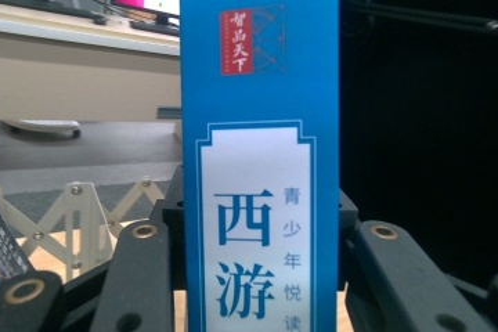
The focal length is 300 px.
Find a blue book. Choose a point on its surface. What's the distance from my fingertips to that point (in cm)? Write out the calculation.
Where the fingertips would meet: pixel (242, 185), depth ≈ 11.4 cm
Blue book: pixel (259, 44), depth ≈ 6.7 cm
Forward = object depth − fingertip depth = 6.7 − 11.4 = -4.7 cm
Right of the fingertips ≈ 0.0 cm
Down from the fingertips ≈ -3.5 cm
Total distance = √(forward² + right² + down²) = √((-4.7)² + 0.0² + (-3.5)²) = 5.9 cm
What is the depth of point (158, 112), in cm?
157.9
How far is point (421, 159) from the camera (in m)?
1.158
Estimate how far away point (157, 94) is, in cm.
152.2
